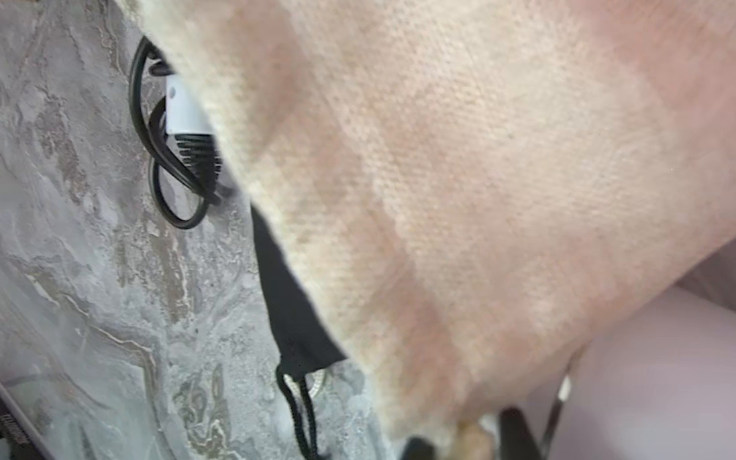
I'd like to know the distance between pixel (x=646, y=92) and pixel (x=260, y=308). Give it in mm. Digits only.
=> 230
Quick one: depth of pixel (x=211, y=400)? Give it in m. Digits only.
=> 0.294
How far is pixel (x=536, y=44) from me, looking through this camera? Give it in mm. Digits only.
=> 76
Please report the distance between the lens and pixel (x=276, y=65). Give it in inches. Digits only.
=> 3.2
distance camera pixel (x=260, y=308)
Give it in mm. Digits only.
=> 269
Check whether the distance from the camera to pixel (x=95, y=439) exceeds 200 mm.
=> Yes.
